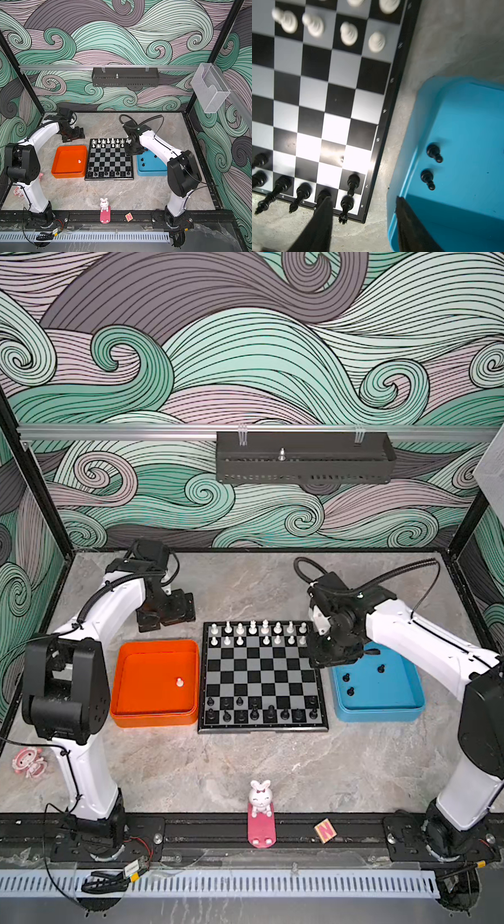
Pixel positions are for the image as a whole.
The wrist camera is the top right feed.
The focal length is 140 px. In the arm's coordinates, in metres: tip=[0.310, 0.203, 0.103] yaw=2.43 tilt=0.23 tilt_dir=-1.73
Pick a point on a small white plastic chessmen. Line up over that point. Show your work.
Small white plastic chessmen: at (286, 20)
Spot straight below the gripper: (370, 149)
Offset right in the picture ~ -0.083 m
Offset up in the picture ~ 0.128 m
Picture right, in the arm's axes = (cos(yaw), sin(yaw)) = (cos(2.43), sin(2.43)) = (-0.757, 0.653)
Picture up, in the arm's axes = (-sin(yaw), cos(yaw)) = (-0.653, -0.757)
Move = offset right * picture right + offset up * picture up = -0.083 * (-0.757, 0.653) + 0.128 * (-0.653, -0.757) = (-0.021, -0.151) m
New position = tip + move = (0.310, 0.203) + (-0.021, -0.151) = (0.289, 0.052) m
Length of the move = sqrt((-0.021)**2 + (-0.151)**2) = 0.152 m
Lined up to begin with (within 0.02 m)? 0.152 >= 0.02, so no
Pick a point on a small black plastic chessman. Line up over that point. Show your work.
Small black plastic chessman: at (323, 192)
Spot straight below the gripper: (370, 149)
Offset right in the picture ~ -0.064 m
Offset up in the picture ~ -0.064 m
Picture right, in the arm's axes = (cos(yaw), sin(yaw)) = (cos(2.43), sin(2.43)) = (-0.757, 0.653)
Picture up, in the arm's axes = (-sin(yaw), cos(yaw)) = (-0.653, -0.757)
Move = offset right * picture right + offset up * picture up = -0.064 * (-0.757, 0.653) + (-0.064) * (-0.653, -0.757) = (0.090, 0.007) m
New position = tip + move = (0.310, 0.203) + (0.090, 0.007) = (0.400, 0.210) m
Length of the move = sqrt(0.090**2 + 0.007**2) = 0.090 m
Lined up to begin with (within 0.02 m)? 0.090 >= 0.02, so no
